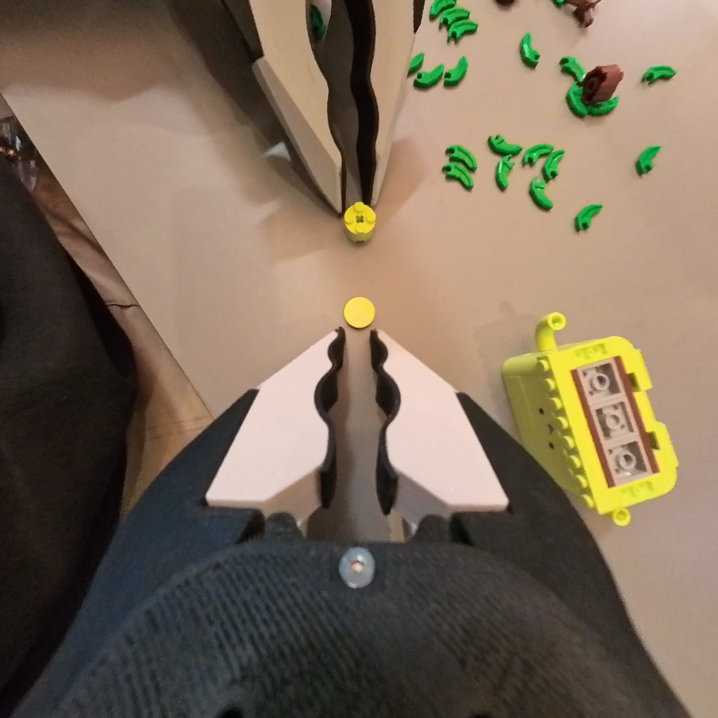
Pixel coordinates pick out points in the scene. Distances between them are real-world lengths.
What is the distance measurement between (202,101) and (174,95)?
0.015 metres

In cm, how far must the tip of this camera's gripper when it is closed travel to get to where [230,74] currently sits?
15.8

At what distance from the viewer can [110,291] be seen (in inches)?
7.31

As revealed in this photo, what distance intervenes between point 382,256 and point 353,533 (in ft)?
0.472

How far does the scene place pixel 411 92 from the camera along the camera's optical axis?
169 millimetres

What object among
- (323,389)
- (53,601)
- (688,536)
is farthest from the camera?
(688,536)

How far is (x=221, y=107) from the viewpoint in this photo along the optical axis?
16.3 cm

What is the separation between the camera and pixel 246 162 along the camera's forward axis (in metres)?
0.162

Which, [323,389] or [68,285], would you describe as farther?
[68,285]

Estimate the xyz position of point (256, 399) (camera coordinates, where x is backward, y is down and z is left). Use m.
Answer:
(-0.091, 0.012, 0.031)

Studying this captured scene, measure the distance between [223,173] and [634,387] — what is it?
21.9cm

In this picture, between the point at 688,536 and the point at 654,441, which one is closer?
the point at 654,441

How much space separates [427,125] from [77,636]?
227 mm

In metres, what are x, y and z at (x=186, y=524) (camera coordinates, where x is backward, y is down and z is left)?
(-0.059, 0.033, 0.034)

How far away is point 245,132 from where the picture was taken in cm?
16.3

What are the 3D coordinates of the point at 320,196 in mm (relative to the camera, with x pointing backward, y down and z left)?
(-162, -88, 21)

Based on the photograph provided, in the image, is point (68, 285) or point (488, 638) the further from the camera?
point (68, 285)

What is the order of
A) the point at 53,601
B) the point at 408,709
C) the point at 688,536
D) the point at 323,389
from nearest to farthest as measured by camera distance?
the point at 408,709
the point at 323,389
the point at 53,601
the point at 688,536

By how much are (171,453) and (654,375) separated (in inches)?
10.70

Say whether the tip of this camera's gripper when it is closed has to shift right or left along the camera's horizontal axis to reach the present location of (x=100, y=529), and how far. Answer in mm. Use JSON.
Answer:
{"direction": "left", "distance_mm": 115}

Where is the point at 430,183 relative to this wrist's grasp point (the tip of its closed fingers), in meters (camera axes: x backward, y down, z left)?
(-0.014, -0.082, -0.039)

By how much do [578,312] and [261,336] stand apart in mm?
172

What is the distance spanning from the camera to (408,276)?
0.162m

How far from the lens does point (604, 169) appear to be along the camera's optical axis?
0.562ft

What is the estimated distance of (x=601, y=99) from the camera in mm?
166

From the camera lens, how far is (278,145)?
16.3cm

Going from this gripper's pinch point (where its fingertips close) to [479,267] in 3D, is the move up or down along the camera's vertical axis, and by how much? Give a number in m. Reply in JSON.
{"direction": "up", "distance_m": 0.035}
